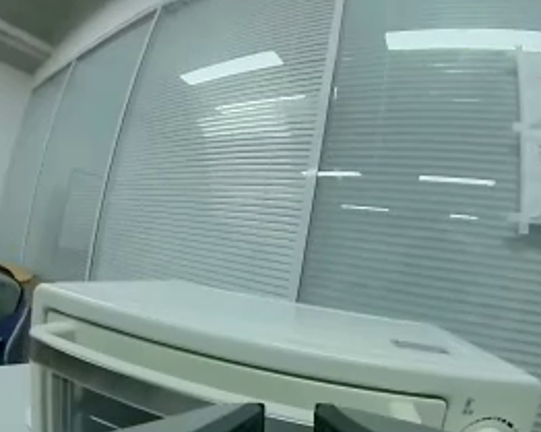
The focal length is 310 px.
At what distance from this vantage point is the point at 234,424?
3.31 inches

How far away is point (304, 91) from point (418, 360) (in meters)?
0.888

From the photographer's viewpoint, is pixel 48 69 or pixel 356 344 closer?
pixel 356 344

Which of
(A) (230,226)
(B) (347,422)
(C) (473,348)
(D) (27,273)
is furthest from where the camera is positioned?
(D) (27,273)

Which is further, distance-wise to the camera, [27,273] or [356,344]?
[27,273]

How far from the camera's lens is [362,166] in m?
0.785

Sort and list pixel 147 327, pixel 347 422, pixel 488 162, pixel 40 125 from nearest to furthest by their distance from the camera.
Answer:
pixel 347 422 → pixel 147 327 → pixel 488 162 → pixel 40 125

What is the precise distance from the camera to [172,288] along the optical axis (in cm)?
36.2

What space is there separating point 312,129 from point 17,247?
236.5cm

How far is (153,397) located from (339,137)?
31.30 inches

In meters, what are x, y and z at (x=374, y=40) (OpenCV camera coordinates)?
(0.300, -0.528, 0.846)

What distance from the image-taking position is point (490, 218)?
603mm

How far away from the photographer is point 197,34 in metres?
1.314

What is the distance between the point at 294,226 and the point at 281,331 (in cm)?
62.0

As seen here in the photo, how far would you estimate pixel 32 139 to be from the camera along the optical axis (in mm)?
2290

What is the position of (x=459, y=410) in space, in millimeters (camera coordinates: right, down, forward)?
(120, 121, 153)

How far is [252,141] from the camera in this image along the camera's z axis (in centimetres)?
98.9

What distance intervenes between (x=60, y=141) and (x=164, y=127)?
45.31 inches

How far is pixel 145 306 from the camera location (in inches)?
9.37

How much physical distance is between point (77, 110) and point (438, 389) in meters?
2.300

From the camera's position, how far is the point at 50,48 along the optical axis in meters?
2.676

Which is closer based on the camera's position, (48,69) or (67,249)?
(67,249)

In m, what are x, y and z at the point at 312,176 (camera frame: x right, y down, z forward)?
(0.114, -0.108, 0.842)
